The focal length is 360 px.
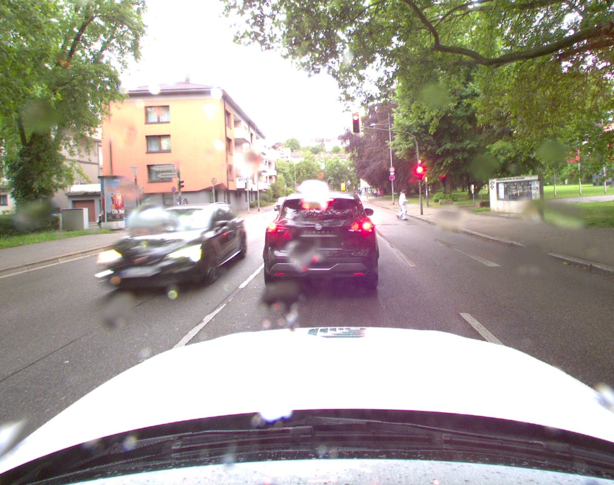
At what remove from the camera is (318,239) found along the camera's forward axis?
530 centimetres

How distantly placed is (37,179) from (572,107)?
2575 cm

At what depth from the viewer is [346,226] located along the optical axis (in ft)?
17.1

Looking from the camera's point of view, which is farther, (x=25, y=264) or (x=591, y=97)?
(x=591, y=97)

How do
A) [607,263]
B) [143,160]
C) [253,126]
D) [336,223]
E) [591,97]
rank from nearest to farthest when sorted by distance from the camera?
[336,223] → [607,263] → [591,97] → [143,160] → [253,126]

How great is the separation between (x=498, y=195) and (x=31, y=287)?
1989 cm

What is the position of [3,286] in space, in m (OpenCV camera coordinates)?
(-6.29, 0.84, 8.11)

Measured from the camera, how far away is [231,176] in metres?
38.5

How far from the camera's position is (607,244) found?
26.2ft

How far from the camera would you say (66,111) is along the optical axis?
15.2 m

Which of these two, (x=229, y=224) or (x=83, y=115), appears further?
(x=83, y=115)

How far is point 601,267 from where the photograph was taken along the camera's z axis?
252 inches

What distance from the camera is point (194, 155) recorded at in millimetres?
33877

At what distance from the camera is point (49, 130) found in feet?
59.5

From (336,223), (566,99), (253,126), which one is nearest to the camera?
(336,223)

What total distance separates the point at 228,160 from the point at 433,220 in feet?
80.7

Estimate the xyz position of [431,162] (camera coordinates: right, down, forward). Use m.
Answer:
(12.21, -7.70, 33.21)

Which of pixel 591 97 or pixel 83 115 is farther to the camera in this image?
pixel 591 97

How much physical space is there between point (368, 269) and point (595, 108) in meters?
21.5

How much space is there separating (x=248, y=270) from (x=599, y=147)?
18.2 metres

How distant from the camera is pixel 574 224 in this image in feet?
37.1

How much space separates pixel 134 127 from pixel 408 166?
118 ft

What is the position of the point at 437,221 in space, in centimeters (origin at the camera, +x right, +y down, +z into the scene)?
(655, -101, 1730)
